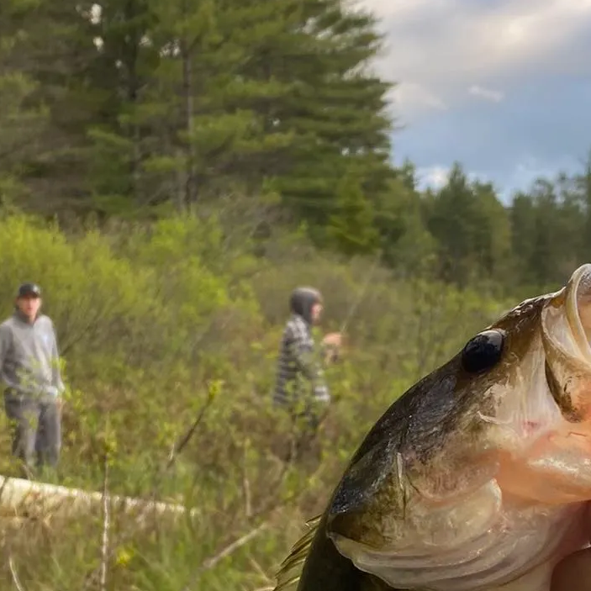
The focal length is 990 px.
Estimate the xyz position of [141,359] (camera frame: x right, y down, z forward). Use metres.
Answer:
(-2.21, 0.91, 14.57)

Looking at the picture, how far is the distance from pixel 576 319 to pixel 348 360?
1151 cm

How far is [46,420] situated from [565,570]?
8.79 m

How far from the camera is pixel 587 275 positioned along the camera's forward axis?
1.53m

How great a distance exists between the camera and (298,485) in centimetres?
704

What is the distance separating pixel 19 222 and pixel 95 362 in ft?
9.68

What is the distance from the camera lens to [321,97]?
31.6 metres

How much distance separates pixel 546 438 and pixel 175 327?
14.3m

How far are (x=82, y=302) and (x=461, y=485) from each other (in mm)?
13167

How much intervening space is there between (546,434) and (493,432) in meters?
0.08

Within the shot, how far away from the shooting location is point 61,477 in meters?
8.88

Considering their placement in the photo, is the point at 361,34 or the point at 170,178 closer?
the point at 170,178

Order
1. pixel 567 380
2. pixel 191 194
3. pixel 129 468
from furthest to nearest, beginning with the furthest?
pixel 191 194 → pixel 129 468 → pixel 567 380

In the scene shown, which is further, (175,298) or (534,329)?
(175,298)

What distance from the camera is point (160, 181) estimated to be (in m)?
27.4

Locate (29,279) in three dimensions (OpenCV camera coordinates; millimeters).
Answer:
(-3572, -231, 13620)

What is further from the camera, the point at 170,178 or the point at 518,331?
the point at 170,178

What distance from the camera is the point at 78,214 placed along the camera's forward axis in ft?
86.4

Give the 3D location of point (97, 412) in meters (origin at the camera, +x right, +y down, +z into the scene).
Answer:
(-2.25, 1.32, 11.56)

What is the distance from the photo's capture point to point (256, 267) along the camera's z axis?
21.7 metres

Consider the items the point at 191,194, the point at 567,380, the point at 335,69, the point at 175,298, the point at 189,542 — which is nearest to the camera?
the point at 567,380

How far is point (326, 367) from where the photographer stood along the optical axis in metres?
10.2

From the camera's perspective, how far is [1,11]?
72.2ft
